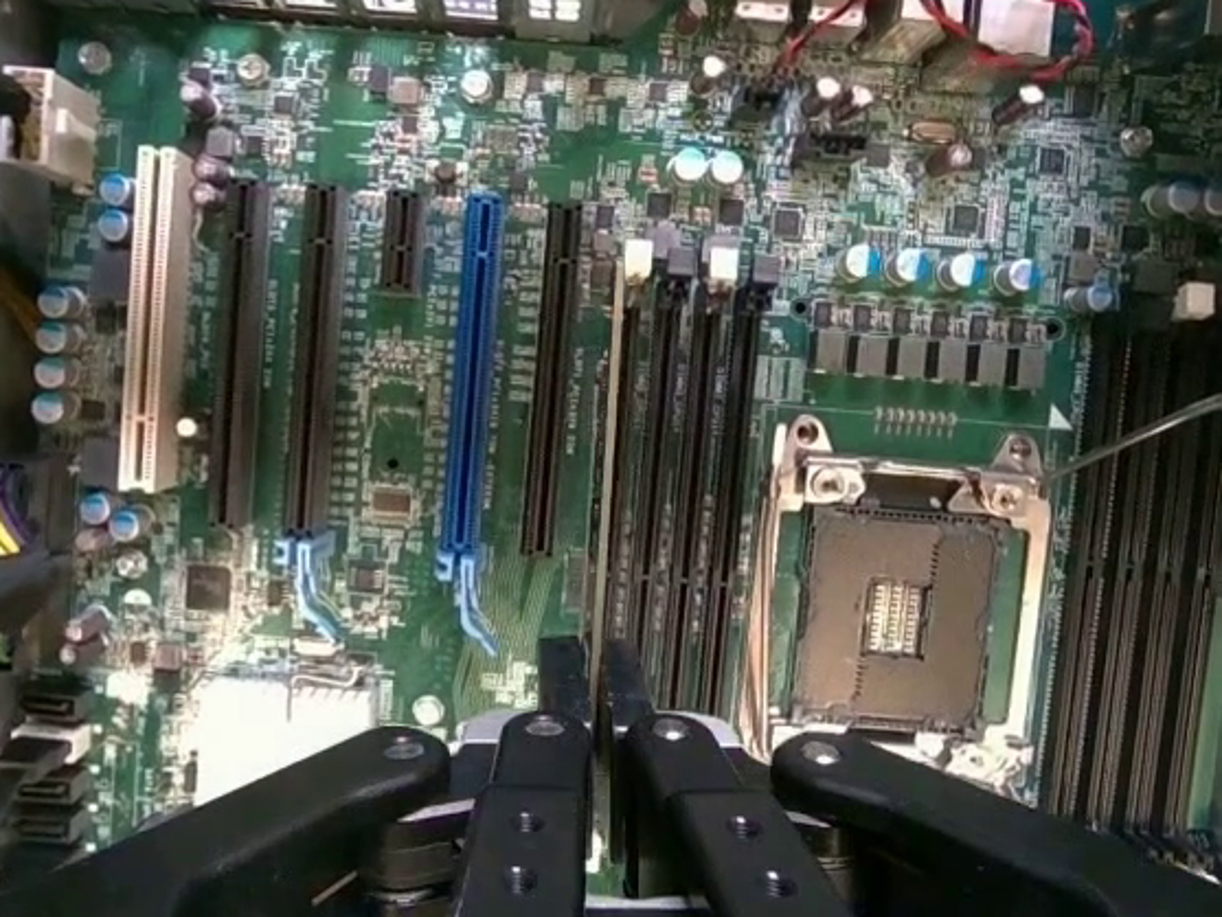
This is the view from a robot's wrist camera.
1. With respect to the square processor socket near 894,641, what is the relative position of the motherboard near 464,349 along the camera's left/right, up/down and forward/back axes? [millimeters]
112 left, 76 up, 12 back
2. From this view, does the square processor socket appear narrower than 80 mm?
yes
